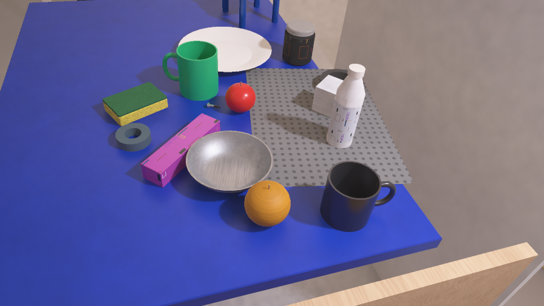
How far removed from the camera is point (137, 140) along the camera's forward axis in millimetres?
752

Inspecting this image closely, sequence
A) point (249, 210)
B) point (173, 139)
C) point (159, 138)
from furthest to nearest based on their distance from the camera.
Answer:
point (159, 138)
point (173, 139)
point (249, 210)

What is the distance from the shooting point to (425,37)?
1136 mm

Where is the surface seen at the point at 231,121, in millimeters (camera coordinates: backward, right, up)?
(-847, -87, 67)

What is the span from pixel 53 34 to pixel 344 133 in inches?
32.97

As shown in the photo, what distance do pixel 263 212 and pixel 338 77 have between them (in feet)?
1.697

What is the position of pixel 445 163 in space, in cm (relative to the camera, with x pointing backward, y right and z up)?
(-113.0, 50.1, -2.9)

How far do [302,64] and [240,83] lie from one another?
10.23 inches

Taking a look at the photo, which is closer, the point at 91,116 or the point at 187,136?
the point at 187,136

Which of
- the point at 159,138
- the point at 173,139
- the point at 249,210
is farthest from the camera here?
the point at 159,138

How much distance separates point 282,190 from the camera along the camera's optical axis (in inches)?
24.61

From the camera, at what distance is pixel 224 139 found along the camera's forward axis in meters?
0.763

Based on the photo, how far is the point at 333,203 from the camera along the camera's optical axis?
2.064 feet

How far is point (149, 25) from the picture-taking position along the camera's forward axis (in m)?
1.145

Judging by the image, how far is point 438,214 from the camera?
1.194 m

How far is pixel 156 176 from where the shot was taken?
2.238 ft

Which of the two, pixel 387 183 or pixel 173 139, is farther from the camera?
pixel 173 139

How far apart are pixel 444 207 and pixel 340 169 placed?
2.124 feet

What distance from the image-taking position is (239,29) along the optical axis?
112.5cm

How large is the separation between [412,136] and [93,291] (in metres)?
1.030

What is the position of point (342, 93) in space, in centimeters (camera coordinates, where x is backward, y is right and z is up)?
(-73.1, 13.2, 11.1)

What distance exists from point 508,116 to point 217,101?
672mm

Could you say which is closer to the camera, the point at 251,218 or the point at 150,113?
the point at 251,218
